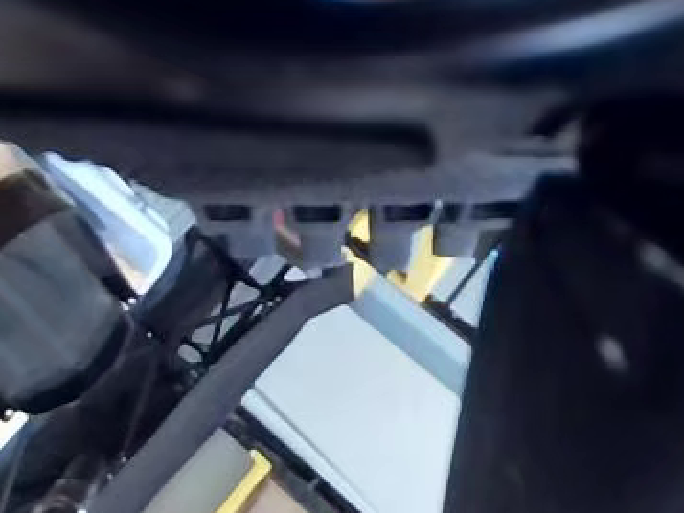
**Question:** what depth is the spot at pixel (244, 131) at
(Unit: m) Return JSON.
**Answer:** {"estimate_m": 0.062}

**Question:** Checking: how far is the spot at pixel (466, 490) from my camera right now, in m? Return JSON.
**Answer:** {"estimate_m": 0.061}

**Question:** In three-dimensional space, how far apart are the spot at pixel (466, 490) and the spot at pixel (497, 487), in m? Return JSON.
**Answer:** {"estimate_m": 0.006}

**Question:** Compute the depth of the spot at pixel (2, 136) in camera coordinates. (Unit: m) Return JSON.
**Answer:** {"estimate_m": 0.063}

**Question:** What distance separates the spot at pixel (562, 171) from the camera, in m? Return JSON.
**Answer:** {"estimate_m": 0.064}

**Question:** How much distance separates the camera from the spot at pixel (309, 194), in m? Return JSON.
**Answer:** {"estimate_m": 0.082}

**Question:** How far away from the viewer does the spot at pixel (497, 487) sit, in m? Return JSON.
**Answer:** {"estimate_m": 0.056}

